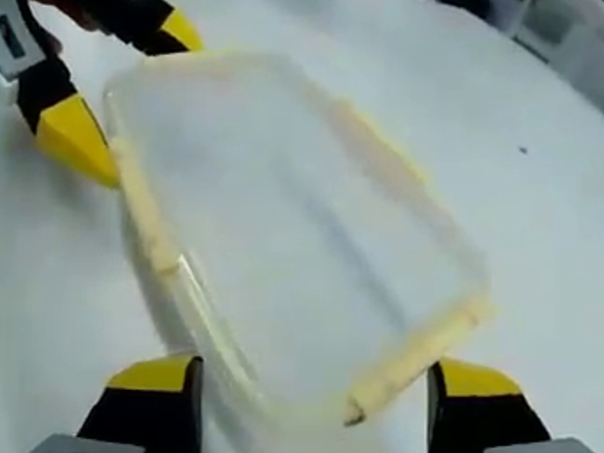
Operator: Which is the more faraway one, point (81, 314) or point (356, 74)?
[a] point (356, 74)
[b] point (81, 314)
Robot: [a]
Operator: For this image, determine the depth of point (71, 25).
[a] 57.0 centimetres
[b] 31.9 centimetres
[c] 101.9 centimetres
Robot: [b]
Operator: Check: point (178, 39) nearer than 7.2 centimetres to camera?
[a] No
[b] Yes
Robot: [a]
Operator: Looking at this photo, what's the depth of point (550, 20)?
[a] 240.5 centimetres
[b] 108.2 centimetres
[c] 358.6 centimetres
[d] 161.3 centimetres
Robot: [d]
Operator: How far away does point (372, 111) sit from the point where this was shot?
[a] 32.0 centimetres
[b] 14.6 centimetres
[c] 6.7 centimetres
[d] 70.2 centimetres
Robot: [a]
